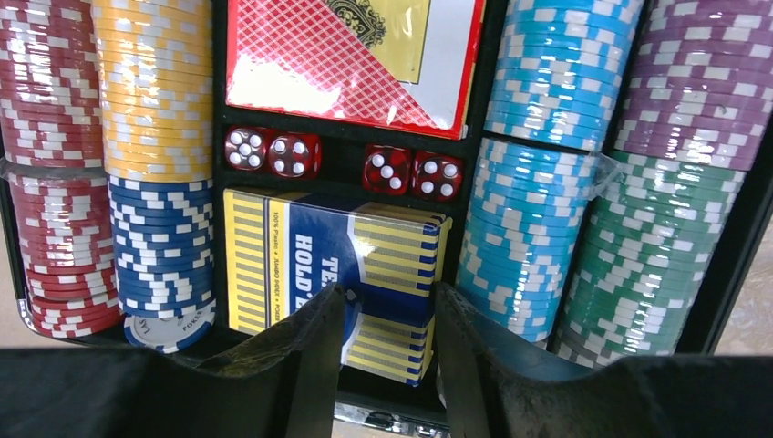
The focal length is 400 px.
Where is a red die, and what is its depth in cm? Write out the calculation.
Location: (387, 161)
Edge pixels: (363, 167), (410, 172)
Size in pixels = √((410 − 363)² + (172 − 167)²) = 47 px
Physical size ≈ 1.7 cm
Distance from the camera = focal length × physical size / size in pixels = 400 × 1.7 / 47 = 14.5 cm
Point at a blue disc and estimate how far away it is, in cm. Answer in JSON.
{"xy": [191, 203], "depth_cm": 15.5}
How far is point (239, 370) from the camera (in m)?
0.067
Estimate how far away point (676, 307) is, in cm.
12.9
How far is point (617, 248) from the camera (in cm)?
13.1
